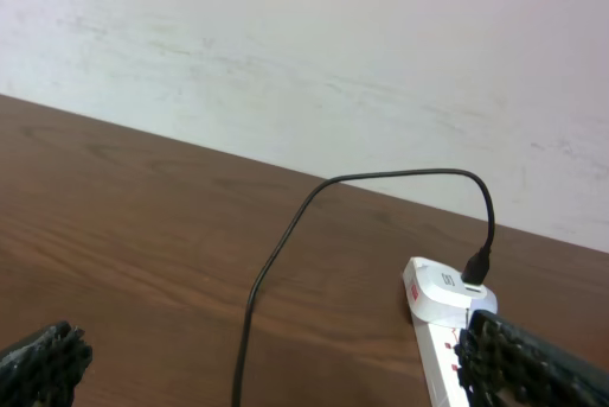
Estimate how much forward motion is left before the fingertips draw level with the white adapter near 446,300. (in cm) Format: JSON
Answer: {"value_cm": 19.0}
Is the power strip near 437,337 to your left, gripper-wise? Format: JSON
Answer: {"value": false}
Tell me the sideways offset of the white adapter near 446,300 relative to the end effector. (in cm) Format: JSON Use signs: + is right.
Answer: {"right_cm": 15.3}
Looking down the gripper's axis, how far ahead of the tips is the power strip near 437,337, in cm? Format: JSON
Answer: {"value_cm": 17.6}
